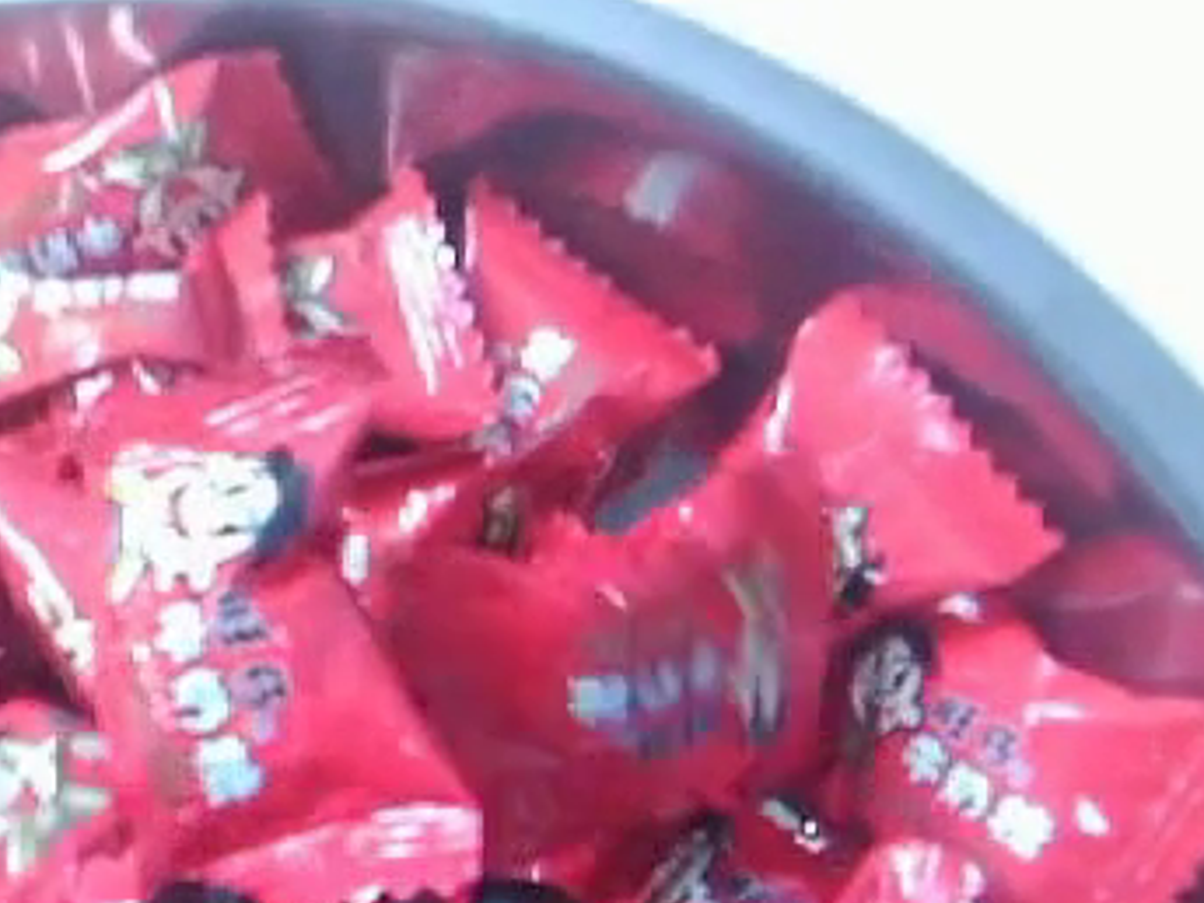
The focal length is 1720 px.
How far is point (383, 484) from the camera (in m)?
0.164
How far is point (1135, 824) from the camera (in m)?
0.141
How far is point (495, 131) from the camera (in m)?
0.166
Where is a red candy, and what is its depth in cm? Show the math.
Pixel: (1090, 796)
Endpoints: (857, 650), (1182, 888)
Apparent size = √((1182 - 857)² + (888 - 650)²) = 403 px
Actual size ≈ 3.3 cm
Distance from the camera = focal length × actual size / apparent size = 1720 × 3.3 / 403 = 14.1 cm
